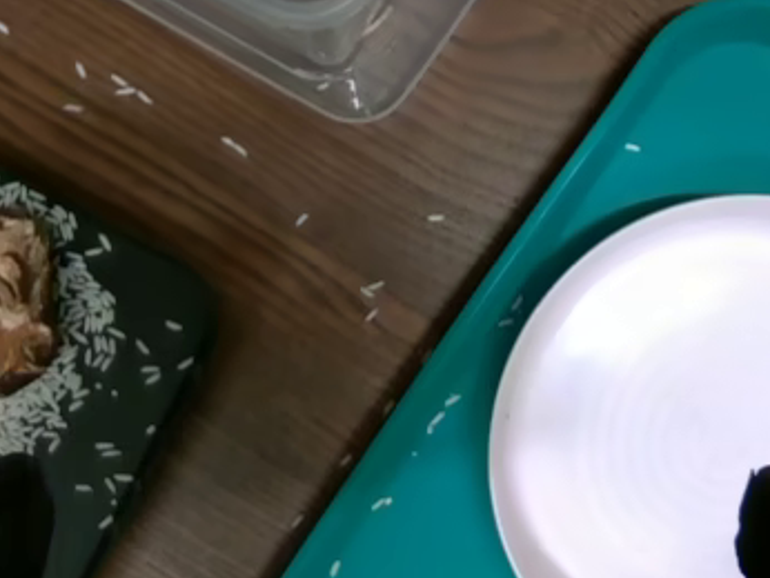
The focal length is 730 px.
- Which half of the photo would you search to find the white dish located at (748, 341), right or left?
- Right.
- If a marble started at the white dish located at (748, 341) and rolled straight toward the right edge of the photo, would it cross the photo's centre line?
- No.
